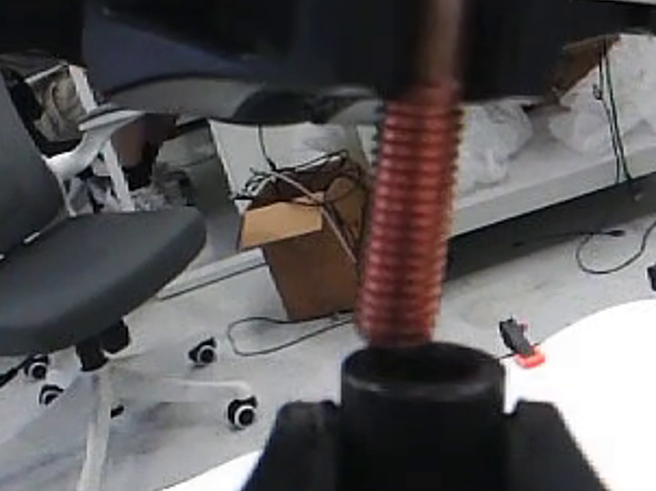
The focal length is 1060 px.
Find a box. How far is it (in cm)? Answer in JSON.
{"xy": [307, 213], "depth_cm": 242.5}
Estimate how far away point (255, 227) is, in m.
2.452
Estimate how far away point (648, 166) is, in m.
2.529
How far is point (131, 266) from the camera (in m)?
2.002
